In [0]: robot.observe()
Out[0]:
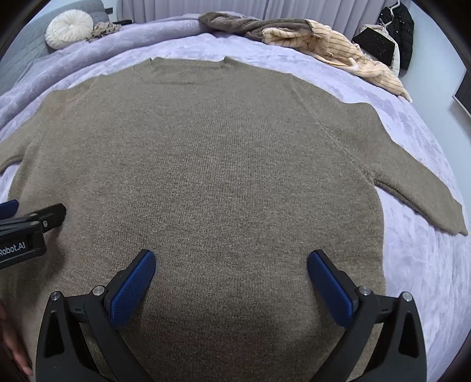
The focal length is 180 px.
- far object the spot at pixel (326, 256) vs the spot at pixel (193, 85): The spot at pixel (193, 85)
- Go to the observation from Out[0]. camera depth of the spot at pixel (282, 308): 8 cm
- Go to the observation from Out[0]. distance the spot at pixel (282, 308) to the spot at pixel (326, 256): 4 cm
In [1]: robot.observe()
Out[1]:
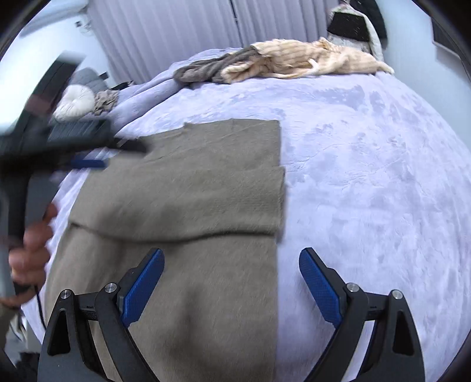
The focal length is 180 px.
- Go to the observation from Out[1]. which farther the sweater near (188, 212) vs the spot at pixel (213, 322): The sweater near (188, 212)
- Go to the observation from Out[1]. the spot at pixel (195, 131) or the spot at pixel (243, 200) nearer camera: The spot at pixel (243, 200)
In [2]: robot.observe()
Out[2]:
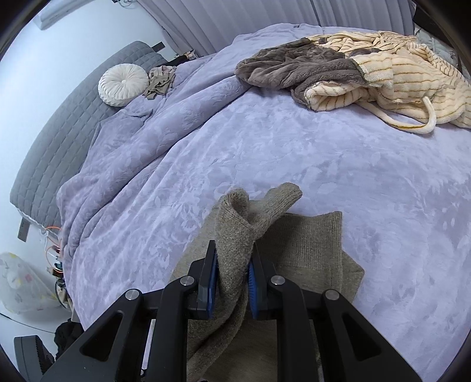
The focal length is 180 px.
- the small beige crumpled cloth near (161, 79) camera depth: 89 cm
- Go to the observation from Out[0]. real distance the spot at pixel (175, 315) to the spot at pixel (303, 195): 11 cm
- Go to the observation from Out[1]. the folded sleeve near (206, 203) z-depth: 20 cm
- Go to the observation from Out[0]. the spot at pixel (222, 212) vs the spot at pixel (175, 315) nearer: The spot at pixel (175, 315)
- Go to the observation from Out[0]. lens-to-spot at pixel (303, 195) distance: 12 cm
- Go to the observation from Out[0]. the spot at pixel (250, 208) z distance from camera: 11 cm
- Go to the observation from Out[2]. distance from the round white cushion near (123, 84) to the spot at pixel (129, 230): 107 cm
